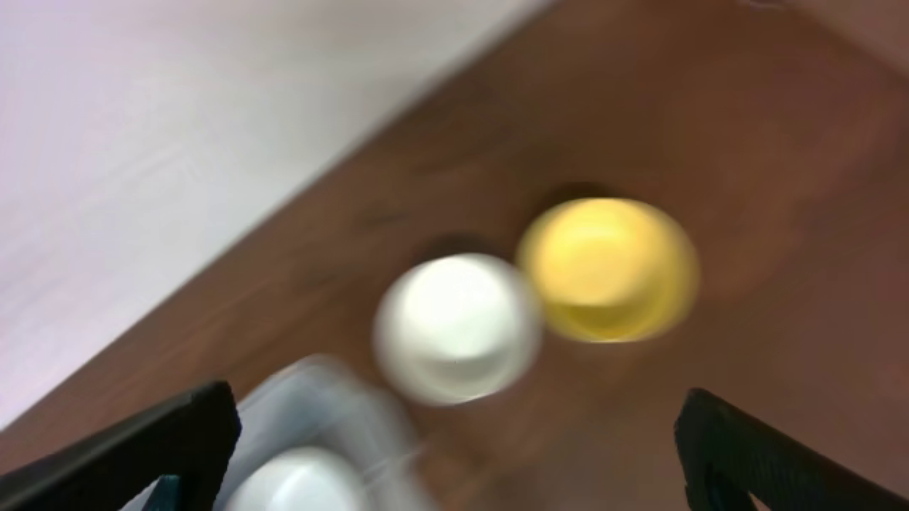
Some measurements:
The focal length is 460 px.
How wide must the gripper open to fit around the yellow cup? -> 5.7 inches
